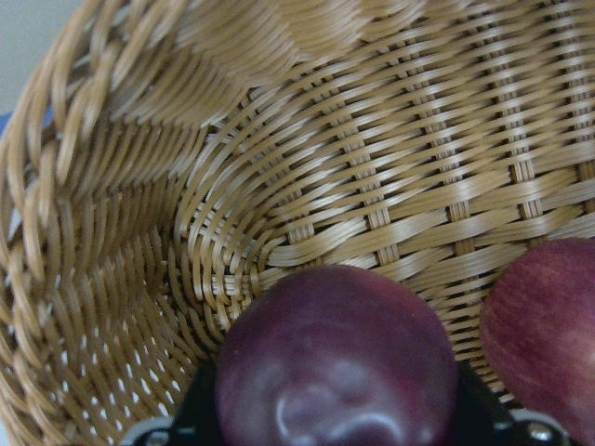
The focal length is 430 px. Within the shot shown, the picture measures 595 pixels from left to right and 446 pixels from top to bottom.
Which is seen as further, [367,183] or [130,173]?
[367,183]

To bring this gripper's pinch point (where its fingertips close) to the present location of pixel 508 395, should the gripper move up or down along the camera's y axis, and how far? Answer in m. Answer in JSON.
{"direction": "down", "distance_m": 0.025}

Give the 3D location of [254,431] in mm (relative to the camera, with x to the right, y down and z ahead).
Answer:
(-13, 59, 121)

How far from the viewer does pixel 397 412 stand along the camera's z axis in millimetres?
116

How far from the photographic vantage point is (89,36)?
0.10 meters

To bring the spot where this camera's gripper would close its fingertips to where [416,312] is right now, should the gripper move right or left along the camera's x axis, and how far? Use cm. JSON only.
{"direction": "right", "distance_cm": 2.5}

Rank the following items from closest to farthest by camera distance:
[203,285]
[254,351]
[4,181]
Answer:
[4,181] → [254,351] → [203,285]

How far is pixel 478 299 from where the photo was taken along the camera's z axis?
0.649 feet

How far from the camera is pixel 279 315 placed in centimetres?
13.5

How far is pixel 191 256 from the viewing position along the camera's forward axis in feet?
0.58

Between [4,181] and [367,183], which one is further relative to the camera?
[367,183]

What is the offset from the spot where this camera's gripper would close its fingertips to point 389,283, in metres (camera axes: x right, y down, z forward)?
(0.018, -0.037, -0.015)

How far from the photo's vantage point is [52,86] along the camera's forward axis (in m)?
0.10

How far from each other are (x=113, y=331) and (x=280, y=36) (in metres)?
0.12

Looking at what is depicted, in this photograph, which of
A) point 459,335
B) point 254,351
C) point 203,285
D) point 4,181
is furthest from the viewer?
point 459,335

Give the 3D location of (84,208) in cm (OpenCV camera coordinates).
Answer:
(-6.2, -0.4, 12.4)

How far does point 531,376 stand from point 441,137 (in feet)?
0.31

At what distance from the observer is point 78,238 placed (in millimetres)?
126

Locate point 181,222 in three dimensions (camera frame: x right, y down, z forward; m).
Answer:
(-0.047, 0.000, 0.172)

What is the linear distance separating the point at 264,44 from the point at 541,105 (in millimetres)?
119

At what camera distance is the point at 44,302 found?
11.5 centimetres

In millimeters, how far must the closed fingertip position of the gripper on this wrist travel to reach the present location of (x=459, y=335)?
74

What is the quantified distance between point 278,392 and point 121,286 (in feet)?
0.23

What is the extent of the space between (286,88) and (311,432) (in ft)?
0.39

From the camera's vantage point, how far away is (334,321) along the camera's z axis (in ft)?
0.42

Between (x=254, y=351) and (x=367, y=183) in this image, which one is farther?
(x=367, y=183)

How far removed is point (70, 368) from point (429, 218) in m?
0.14
